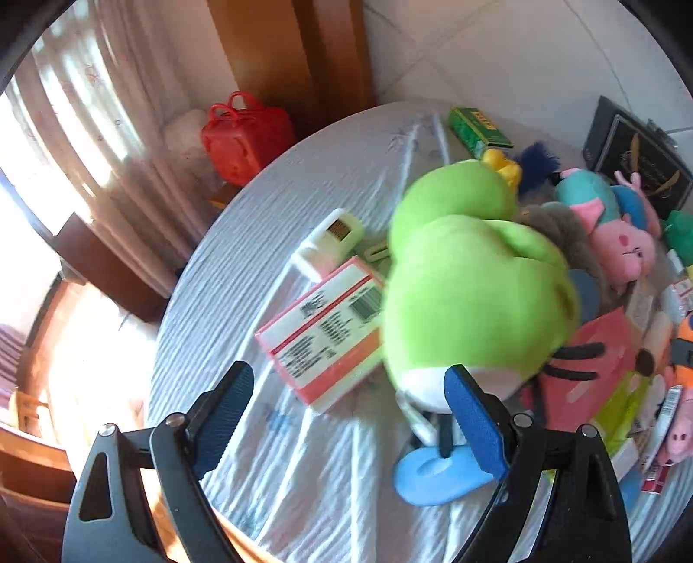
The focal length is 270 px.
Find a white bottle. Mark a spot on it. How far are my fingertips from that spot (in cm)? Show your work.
Where the fingertips would meet: pixel (344, 359), depth ≈ 13.1 cm
White bottle: pixel (329, 243), depth ≈ 26.3 cm
Forward = object depth - fingertip depth = 26.3 - 13.1 = 13.2 cm
Right of the fingertips ≈ -1.5 cm
Down from the fingertips ≈ -8.2 cm
Distance = √(forward² + right² + down²) = √(13.2² + (-1.5)² + (-8.2)²) = 15.6 cm
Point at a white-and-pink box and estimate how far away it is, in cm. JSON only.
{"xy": [325, 334], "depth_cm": 19.3}
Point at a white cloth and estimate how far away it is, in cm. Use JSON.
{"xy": [269, 455], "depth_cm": 18.8}
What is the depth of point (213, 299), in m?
0.276
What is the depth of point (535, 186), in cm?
29.3
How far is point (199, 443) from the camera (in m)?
0.060
